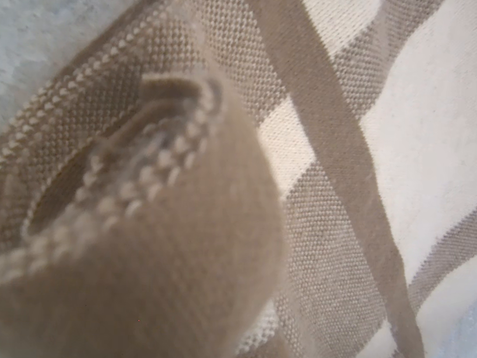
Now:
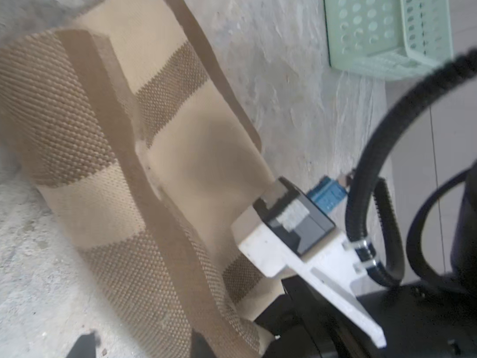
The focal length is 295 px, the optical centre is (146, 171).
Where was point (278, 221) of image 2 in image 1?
moved
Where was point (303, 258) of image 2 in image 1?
moved
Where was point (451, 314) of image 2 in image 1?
moved
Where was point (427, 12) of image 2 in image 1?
out of view
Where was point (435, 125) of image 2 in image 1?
out of view
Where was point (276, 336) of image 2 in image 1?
out of view
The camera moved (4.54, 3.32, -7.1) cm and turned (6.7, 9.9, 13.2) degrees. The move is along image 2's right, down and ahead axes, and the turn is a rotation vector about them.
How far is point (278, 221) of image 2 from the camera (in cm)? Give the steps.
Same point in image 1: it moved, so can't triangulate
Depth by eye ≈ 15.8 cm
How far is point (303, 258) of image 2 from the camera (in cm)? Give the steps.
Same point in image 1: it moved, so can't triangulate
Depth by eye ≈ 15.6 cm
